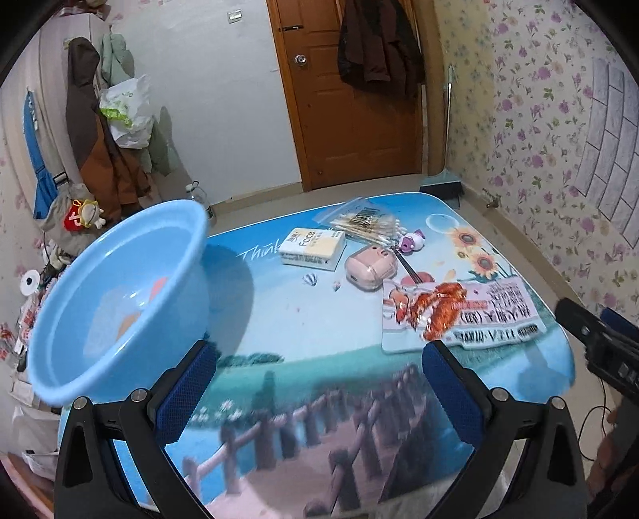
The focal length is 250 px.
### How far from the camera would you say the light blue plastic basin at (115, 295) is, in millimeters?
247 millimeters

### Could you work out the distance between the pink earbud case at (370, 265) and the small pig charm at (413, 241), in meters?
0.073 meters

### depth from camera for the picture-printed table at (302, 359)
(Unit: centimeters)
18.9 centimeters

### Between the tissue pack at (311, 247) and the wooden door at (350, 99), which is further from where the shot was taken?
the wooden door

